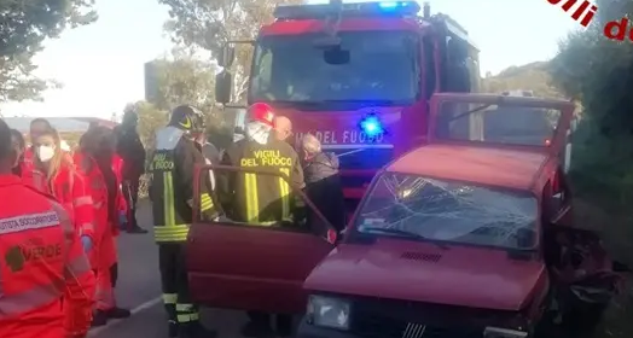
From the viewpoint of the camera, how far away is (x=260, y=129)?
7661mm

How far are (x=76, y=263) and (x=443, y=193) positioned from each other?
12.8 ft

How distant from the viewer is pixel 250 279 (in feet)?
22.4

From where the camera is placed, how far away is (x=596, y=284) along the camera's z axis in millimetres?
6423

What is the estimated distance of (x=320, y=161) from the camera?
7.96 metres

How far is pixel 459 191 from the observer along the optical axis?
22.4 feet

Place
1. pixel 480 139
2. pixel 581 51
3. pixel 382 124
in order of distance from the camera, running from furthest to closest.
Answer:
1. pixel 581 51
2. pixel 382 124
3. pixel 480 139

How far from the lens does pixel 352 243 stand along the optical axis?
667cm

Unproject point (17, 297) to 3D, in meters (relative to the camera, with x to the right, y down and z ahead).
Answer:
(-0.98, 0.42, 3.04)

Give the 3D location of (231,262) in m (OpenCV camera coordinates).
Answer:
(-0.63, 0.70, 6.85)

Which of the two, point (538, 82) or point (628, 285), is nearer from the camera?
point (628, 285)

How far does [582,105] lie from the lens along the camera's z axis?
886 inches

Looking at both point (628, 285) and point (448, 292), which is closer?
point (448, 292)

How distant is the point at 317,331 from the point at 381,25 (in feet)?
18.2

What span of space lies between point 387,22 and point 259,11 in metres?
24.3

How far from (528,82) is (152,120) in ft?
129

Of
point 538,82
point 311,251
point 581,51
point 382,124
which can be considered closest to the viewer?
point 311,251

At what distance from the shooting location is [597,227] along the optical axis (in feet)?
50.1

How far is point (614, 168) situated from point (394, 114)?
10931 millimetres

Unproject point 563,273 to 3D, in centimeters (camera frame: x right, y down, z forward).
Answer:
(179, 76, 657)

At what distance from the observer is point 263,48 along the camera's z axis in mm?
11231

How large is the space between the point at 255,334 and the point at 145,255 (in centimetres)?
485
